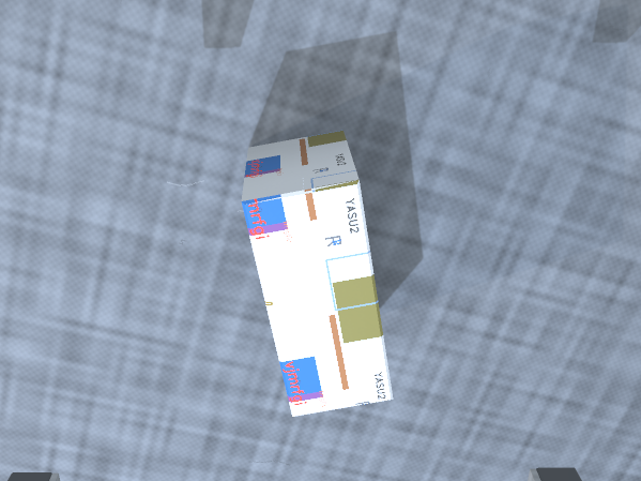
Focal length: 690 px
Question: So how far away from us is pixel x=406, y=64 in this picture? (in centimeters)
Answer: roughly 21.7 cm

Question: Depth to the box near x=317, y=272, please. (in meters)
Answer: roughly 0.190 m

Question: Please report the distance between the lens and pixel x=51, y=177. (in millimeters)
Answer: roughly 226 mm

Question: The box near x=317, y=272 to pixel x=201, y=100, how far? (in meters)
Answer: roughly 0.071 m

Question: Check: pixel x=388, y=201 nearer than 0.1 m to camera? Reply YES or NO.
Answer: NO

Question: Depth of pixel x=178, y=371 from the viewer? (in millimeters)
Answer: roughly 260 mm

